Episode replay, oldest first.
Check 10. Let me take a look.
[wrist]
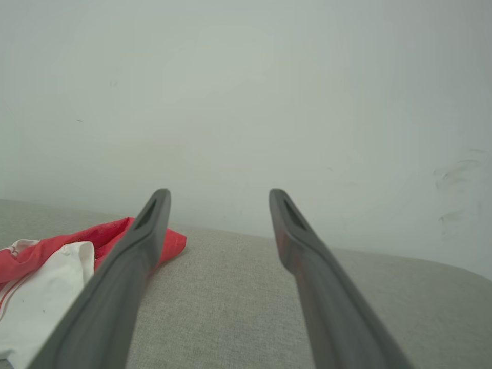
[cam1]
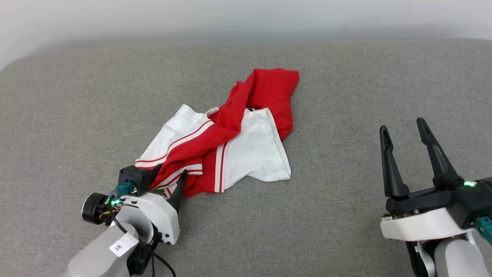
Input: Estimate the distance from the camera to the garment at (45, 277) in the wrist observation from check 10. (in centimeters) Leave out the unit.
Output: 22.9
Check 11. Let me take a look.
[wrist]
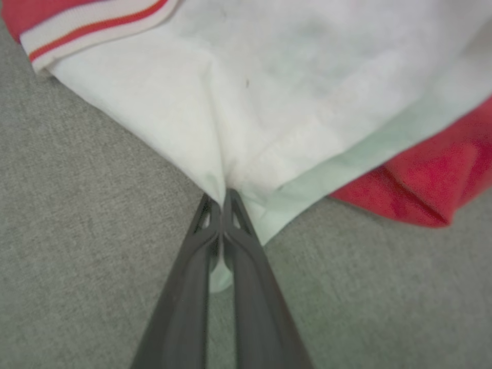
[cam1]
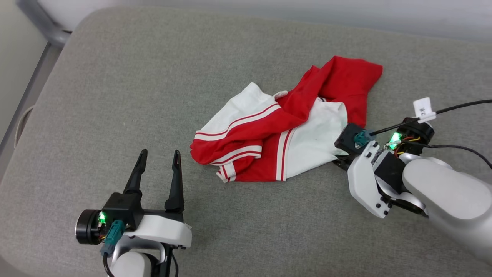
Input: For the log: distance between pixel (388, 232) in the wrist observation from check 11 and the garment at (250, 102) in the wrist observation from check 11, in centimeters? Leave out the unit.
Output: 8.4
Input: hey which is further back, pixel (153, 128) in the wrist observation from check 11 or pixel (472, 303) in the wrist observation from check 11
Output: pixel (472, 303) in the wrist observation from check 11
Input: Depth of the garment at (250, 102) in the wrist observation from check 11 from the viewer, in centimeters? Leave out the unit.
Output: 10.1
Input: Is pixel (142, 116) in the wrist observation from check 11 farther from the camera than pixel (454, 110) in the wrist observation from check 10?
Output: No.
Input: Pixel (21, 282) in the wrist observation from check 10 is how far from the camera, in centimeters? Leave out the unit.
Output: 22.6
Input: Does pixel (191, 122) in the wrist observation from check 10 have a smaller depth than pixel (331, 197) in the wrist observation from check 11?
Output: No.
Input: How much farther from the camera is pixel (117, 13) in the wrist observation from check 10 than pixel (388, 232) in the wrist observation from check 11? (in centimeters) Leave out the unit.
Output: 37.2
